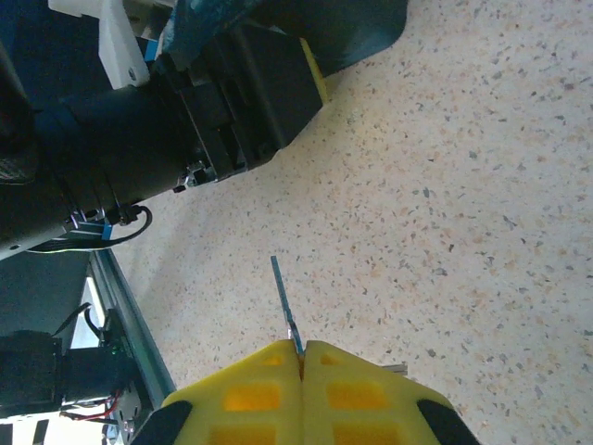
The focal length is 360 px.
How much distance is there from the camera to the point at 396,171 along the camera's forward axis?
19.1 cm

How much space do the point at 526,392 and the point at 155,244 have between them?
0.412m

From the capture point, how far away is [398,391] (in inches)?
2.59

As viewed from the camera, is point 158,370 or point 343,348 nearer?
point 343,348

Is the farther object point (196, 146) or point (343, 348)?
point (343, 348)

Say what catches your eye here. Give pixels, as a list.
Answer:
- key (284, 303)

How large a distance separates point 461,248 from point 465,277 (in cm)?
1.3

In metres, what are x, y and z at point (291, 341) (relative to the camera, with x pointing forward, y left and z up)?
(0.089, 0.002, -0.028)

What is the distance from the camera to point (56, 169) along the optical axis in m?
0.148

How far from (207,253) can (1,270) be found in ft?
1.731

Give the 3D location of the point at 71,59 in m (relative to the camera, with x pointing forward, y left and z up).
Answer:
(0.583, 0.367, 0.271)

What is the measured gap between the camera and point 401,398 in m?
0.063

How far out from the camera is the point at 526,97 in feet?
0.481

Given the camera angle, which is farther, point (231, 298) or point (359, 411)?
point (231, 298)

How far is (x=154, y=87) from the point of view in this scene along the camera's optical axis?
0.174 metres

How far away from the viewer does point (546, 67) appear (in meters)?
0.143

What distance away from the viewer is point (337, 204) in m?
0.219

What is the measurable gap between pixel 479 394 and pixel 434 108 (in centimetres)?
13.1
